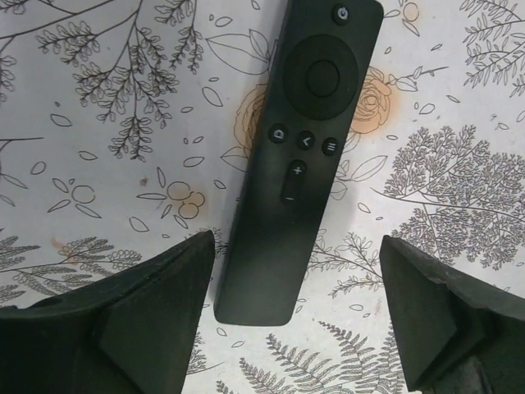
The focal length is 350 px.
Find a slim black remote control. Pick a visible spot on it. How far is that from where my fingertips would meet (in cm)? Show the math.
Where the fingertips would meet: at (295, 245), depth ≈ 14.9 cm
Slim black remote control: at (328, 34), depth ≈ 13.5 cm
Forward = object depth − fingertip depth = 13.5 − 14.9 = -1.4 cm
Right of the fingertips ≈ 1.3 cm
Down from the fingertips ≈ -8.2 cm
Total distance = √(forward² + right² + down²) = √((-1.4)² + 1.3² + (-8.2)²) = 8.4 cm
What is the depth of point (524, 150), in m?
0.195
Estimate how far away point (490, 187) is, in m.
0.197
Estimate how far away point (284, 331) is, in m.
0.189
